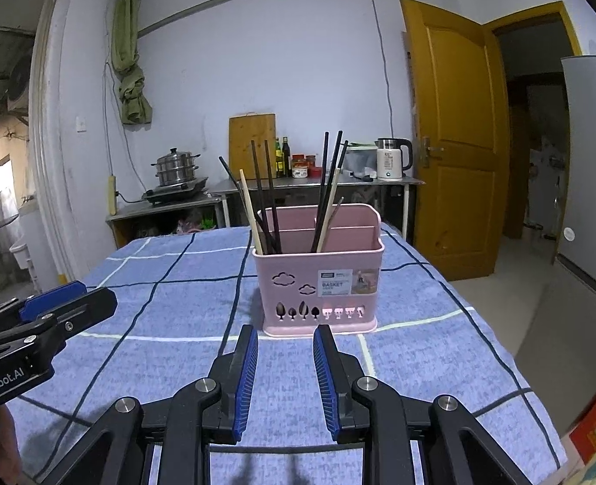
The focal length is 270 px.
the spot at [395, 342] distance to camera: 11.3 inches
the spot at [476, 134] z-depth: 53.8 inches
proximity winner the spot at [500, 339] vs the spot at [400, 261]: the spot at [400, 261]
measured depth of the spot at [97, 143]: 46.0 inches
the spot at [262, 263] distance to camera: 11.3 inches
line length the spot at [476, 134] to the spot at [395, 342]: 68.1 inches
